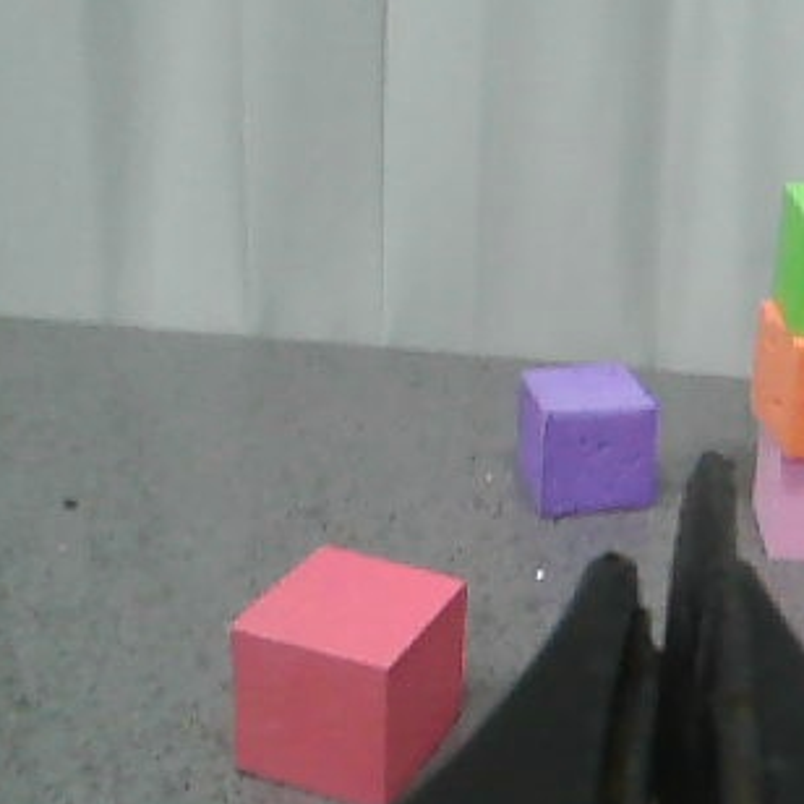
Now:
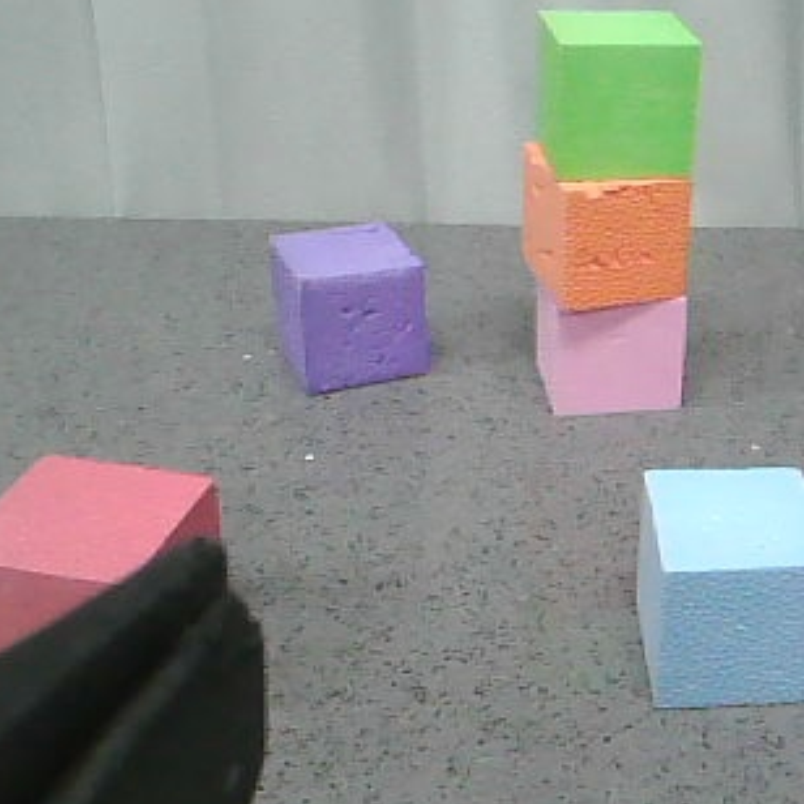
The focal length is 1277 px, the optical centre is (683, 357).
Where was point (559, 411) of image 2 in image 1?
[774, 553]
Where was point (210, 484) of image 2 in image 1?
[461, 586]
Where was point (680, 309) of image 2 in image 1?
out of view
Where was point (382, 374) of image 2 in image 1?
[609, 504]
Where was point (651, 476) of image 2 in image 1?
out of view
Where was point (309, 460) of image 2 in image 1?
[540, 578]
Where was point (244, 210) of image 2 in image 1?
[492, 346]
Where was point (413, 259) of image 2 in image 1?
[647, 400]
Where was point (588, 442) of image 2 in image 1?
[801, 587]
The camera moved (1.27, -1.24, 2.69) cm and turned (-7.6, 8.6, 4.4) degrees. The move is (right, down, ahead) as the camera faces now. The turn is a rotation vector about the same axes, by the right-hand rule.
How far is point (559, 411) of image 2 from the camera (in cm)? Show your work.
In image 1: (774, 553)
Lens distortion: small
With the camera's turn undone = (774, 553) rotated by (7.6, -8.6, -4.4) degrees = (590, 382)
Shift in x = 590 - 559 = 31 px
Pixels from centre = 590 - 683 = -93 px
Depth = (focal length × move right - pixels from centre × move ahead) / shift = (1277 × 1.27 - (-93) × 2.69) / 31 = (1621.79 - (-250.17)) / 31 = 1871.96 / 31 = 60.4 cm
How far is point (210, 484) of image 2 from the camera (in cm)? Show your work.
In image 1: (461, 586)
Lens distortion: small
With the camera's turn undone = (461, 586) rotated by (7.6, -8.6, -4.4) degrees = (274, 443)
Shift in x = 274 - 210 = 64 px
Pixels from centre = 274 - 683 = -409 px
Depth = (focal length × move right - pixels from centre × move ahead) / shift = (1277 × 1.27 - (-409) × 2.69) / 64 = (1621.79 - (-1100.21)) / 64 = 2722 / 64 = 42.5 cm
